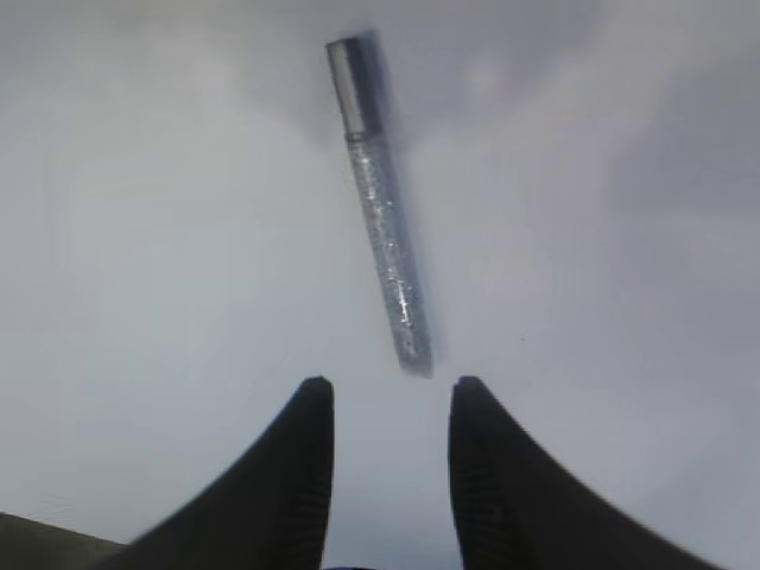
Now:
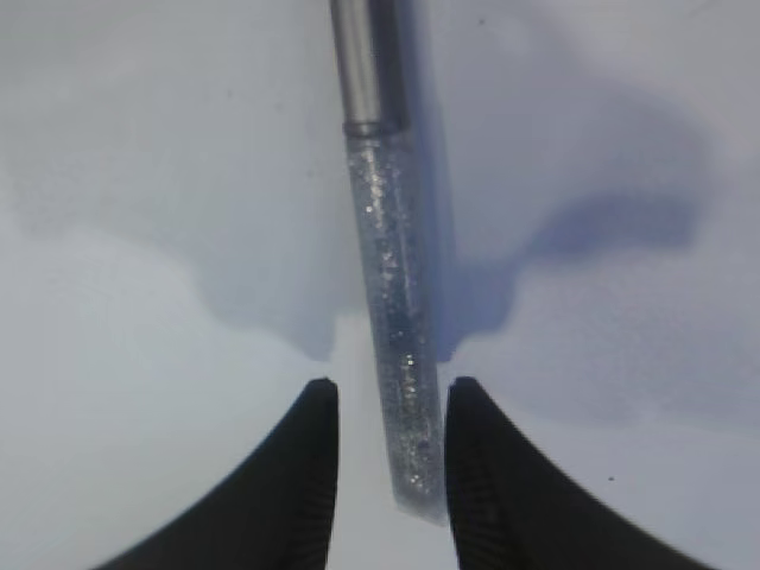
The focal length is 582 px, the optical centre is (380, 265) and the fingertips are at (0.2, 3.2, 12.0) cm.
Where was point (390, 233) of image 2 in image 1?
[377, 195]
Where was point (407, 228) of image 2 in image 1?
[387, 190]
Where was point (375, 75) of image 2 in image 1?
[358, 103]
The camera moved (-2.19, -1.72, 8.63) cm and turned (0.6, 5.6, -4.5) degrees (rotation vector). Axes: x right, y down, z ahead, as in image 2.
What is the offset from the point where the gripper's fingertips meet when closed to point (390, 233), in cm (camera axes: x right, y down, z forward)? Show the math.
Same point in image 1: (377, 195)
Lens distortion: small
Corrected for the turn = (377, 195) rotated by (-0.6, -5.6, 4.5) degrees = (325, 199)
Disparity in x = 325 − 390 = -65 px
Pixels from centre = 325 − 380 = -55 px
Depth = (focal length × move right − pixels from centre × move ahead) ÷ disparity = (582 × (-2.19) − (-55) × 8.63) ÷ (-65) = (-1274.58 − (-474.65)) ÷ (-65) = -799.93 ÷ (-65) = 12.3 cm
Right of the camera = (x − centre x) × depth ÷ focal length = (390 − 380) × 12.3 ÷ 582 = 0.2 cm
Down from the camera = (y − centre y) × depth ÷ focal length = (233 − 265) × 12.3 ÷ 582 = -0.7 cm
Offset = (right, down, depth) − fingertips = (0.2, -0.7, 12.3) − (0.2, 3.2, 12.0) = (0.0, -3.9, 0.3) cm
Between the fingers? no
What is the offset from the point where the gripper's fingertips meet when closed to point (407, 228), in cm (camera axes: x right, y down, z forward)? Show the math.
Same point in image 1: (387, 190)
Lens distortion: small
Corrected for the turn = (387, 190) rotated by (-0.6, -5.6, 4.5) degrees = (336, 195)
Disparity in x = 336 − 407 = -71 px
Pixels from centre = 336 − 380 = -44 px
Depth = (focal length × move right − pixels from centre × move ahead) ÷ disparity = (582 × (-2.19) − (-44) × 8.63) ÷ (-71) = (-1274.58 − (-379.72)) ÷ (-71) = -894.86 ÷ (-71) = 12.6 cm
Right of the camera = (x − centre x) × depth ÷ focal length = (407 − 380) × 12.6 ÷ 582 = 0.6 cm
Down from the camera = (y − centre y) × depth ÷ focal length = (228 − 265) × 12.6 ÷ 582 = -0.8 cm
Offset = (right, down, depth) − fingertips = (0.6, -0.8, 12.6) − (0.2, 3.2, 12.0) = (0.4, -4.0, 0.6) cm
Between the fingers? no
